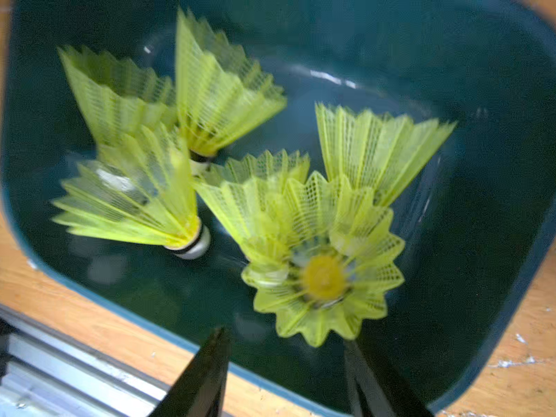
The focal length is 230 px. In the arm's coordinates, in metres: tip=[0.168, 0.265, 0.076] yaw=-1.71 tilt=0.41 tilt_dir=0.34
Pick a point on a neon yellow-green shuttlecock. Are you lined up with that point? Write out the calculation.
Neon yellow-green shuttlecock: pixel (229, 96)
Going straight down, the gripper lands at: (298, 273)
Offset right in the picture ~ -0.034 m
Offset up in the picture ~ 0.101 m
Picture right, in the arm's axes = (cos(yaw), sin(yaw)) = (cos(-1.71), sin(-1.71)) = (-0.139, -0.990)
Picture up, in the arm's axes = (-sin(yaw), cos(yaw)) = (0.990, -0.139)
Move = offset right * picture right + offset up * picture up = -0.034 * (-0.139, -0.990) + 0.101 * (0.990, -0.139) = (0.105, 0.020) m
Target = tip + move = (0.168, 0.265) + (0.105, 0.020) = (0.273, 0.285) m
Distance to move = sqrt(0.105**2 + 0.020**2) = 0.107 m
Lined up (within 0.02 m)? 0.107 >= 0.02, so no
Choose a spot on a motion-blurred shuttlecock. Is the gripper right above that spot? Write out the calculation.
Motion-blurred shuttlecock: pixel (226, 188)
Going straight down, the gripper lands at: (298, 273)
Offset right in the picture ~ -0.030 m
Offset up in the picture ~ 0.057 m
Picture right, in the arm's axes = (cos(yaw), sin(yaw)) = (cos(-1.71), sin(-1.71)) = (-0.139, -0.990)
Picture up, in the arm's axes = (-sin(yaw), cos(yaw)) = (0.990, -0.139)
Move = offset right * picture right + offset up * picture up = -0.030 * (-0.139, -0.990) + 0.057 * (0.990, -0.139) = (0.061, 0.022) m
Target = tip + move = (0.168, 0.265) + (0.061, 0.022) = (0.229, 0.287) m
Distance to move = sqrt(0.061**2 + 0.022**2) = 0.065 m
Lined up (within 0.02 m)? 0.065 >= 0.02, so no
